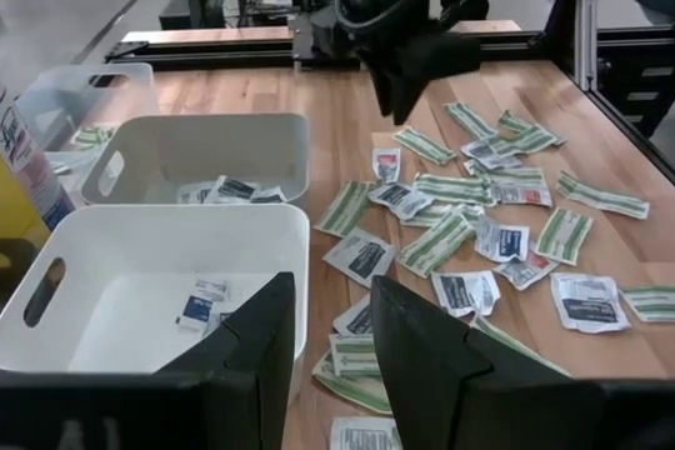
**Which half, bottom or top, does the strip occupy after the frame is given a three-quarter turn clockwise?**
Top.

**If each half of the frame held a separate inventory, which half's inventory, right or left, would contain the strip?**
Right.

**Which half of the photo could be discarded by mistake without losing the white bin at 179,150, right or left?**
Right.

